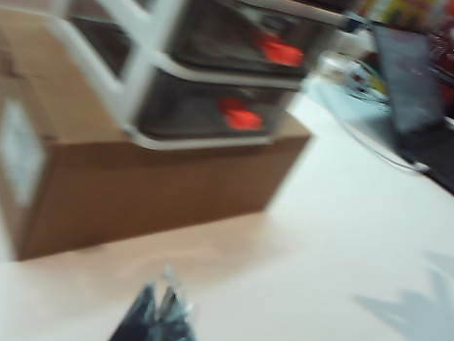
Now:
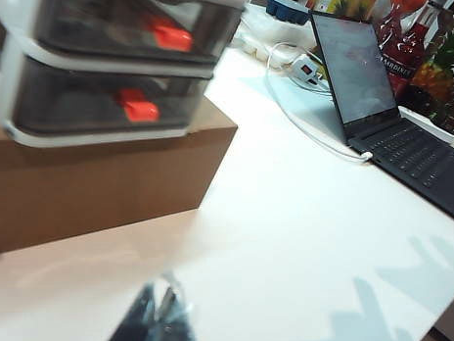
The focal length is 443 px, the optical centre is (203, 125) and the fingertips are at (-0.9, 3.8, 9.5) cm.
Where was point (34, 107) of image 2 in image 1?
[156, 113]
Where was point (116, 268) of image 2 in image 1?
[199, 265]
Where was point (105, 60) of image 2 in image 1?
[218, 72]
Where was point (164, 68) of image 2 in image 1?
[264, 80]
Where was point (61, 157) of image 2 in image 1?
[166, 159]
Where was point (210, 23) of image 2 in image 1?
[306, 38]
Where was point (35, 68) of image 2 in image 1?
[162, 78]
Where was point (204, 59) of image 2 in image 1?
[294, 71]
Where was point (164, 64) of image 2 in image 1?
[264, 76]
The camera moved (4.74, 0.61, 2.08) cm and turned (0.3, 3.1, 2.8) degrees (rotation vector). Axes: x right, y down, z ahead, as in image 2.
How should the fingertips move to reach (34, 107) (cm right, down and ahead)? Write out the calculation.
In image 1: (156, 113)
Lens distortion: small
Corrected for the turn = (156, 113) rotated by (-0.3, -3.1, -2.8) degrees = (131, 118)
Disparity in x = 131 - 34 = 97 px
Pixels from centre = 131 - 203 = -72 px
Depth = (focal length * move right - pixels from centre * move ahead) / disparity = (443 * 4.74 - (-72) * 2.08) / 97 = (2099.82 - (-149.76)) / 97 = 2249.58 / 97 = 23.2 cm
Right of the camera = (x - centre x) * depth / focal length = (34 - 203) * 23.2 / 443 = -8.9 cm
Down from the camera = (y - centre y) * depth / focal length = (107 - 125) * 23.2 / 443 = -0.9 cm
Offset = (right, down, depth) - fingertips = (-8.9, -0.9, 23.2) - (-0.9, 3.8, 9.5) = (-8.0, -4.7, 13.7) cm
Is that point where the fingertips would close? no
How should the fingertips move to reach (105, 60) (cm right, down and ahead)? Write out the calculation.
In image 1: (218, 72)
Lens distortion: small
Corrected for the turn = (218, 72) rotated by (-0.3, -3.1, -2.8) degrees = (191, 74)
Disparity in x = 191 - 105 = 86 px
Pixels from centre = 191 - 203 = -12 px
Depth = (focal length * move right - pixels from centre * move ahead) / disparity = (443 * 4.74 - (-12) * 2.08) / 86 = (2099.82 - (-24.96)) / 86 = 2124.78 / 86 = 24.7 cm
Right of the camera = (x - centre x) * depth / focal length = (105 - 203) * 24.7 / 443 = -5.5 cm
Down from the camera = (y - centre y) * depth / focal length = (60 - 125) * 24.7 / 443 = -3.6 cm
Offset = (right, down, depth) - fingertips = (-5.5, -3.6, 24.7) - (-0.9, 3.8, 9.5) = (-4.6, -7.4, 15.2) cm
Is that point where the fingertips would close? no
